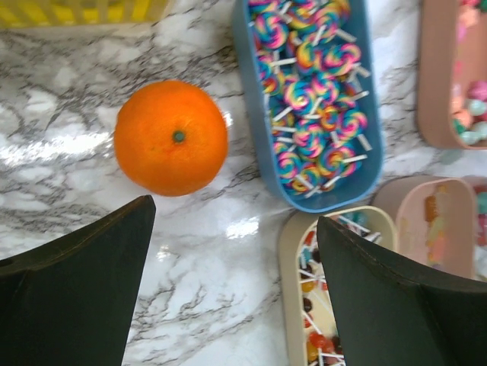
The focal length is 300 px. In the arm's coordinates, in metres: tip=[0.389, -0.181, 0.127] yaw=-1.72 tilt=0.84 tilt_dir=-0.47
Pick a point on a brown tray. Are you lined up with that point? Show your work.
Brown tray: pixel (438, 52)
Where the gripper would land if lowered vertically: (196, 198)
Offset right in the image ~ 0.224 m
Offset up in the image ~ 0.132 m
Image right, in the arm's axes = (cos(yaw), sin(yaw)) = (cos(-1.72), sin(-1.72)) = (-0.149, -0.989)
Image up, in the arm's axes = (-sin(yaw), cos(yaw)) = (0.989, -0.149)
Move = offset right * image right + offset up * image up = 0.224 * (-0.149, -0.989) + 0.132 * (0.989, -0.149) = (0.097, -0.241) m
Goal = tip + move = (0.389, -0.181) + (0.097, -0.241) = (0.486, -0.422) m
Distance to move = sqrt(0.097**2 + (-0.241)**2) = 0.260 m
Lined up (within 0.02 m)? 0.260 >= 0.02, so no
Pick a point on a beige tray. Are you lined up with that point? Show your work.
Beige tray: pixel (293, 235)
Where the gripper would land if lowered vertically: (196, 198)
Offset right in the image ~ 0.077 m
Offset up in the image ~ -0.032 m
Image right, in the arm's axes = (cos(yaw), sin(yaw)) = (cos(-1.72), sin(-1.72)) = (-0.149, -0.989)
Image up, in the arm's axes = (-sin(yaw), cos(yaw)) = (0.989, -0.149)
Move = offset right * image right + offset up * image up = 0.077 * (-0.149, -0.989) + (-0.032) * (0.989, -0.149) = (-0.043, -0.071) m
Goal = tip + move = (0.389, -0.181) + (-0.043, -0.071) = (0.346, -0.252) m
Distance to move = sqrt((-0.043)**2 + (-0.071)**2) = 0.083 m
Lined up (within 0.02 m)? 0.083 >= 0.02, so no
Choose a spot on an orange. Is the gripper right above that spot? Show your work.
Orange: pixel (171, 146)
Where the gripper would land if lowered vertically: (196, 198)
Offset right in the image ~ -0.025 m
Offset up in the image ~ 0.040 m
Image right, in the arm's axes = (cos(yaw), sin(yaw)) = (cos(-1.72), sin(-1.72)) = (-0.149, -0.989)
Image up, in the arm's axes = (-sin(yaw), cos(yaw)) = (0.989, -0.149)
Move = offset right * image right + offset up * image up = -0.025 * (-0.149, -0.989) + 0.040 * (0.989, -0.149) = (0.043, 0.019) m
Goal = tip + move = (0.389, -0.181) + (0.043, 0.019) = (0.432, -0.162) m
Distance to move = sqrt(0.043**2 + 0.019**2) = 0.047 m
Lined up (within 0.02 m)? 0.047 >= 0.02, so no
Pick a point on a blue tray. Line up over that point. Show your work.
Blue tray: pixel (355, 186)
Where the gripper would land if lowered vertically: (196, 198)
Offset right in the image ~ 0.136 m
Offset up in the image ~ 0.008 m
Image right, in the arm's axes = (cos(yaw), sin(yaw)) = (cos(-1.72), sin(-1.72)) = (-0.149, -0.989)
Image up, in the arm's axes = (-sin(yaw), cos(yaw)) = (0.989, -0.149)
Move = offset right * image right + offset up * image up = 0.136 * (-0.149, -0.989) + 0.008 * (0.989, -0.149) = (-0.012, -0.136) m
Goal = tip + move = (0.389, -0.181) + (-0.012, -0.136) = (0.377, -0.317) m
Distance to move = sqrt((-0.012)**2 + (-0.136)**2) = 0.137 m
Lined up before the move (within 0.02 m)? 0.137 >= 0.02, so no
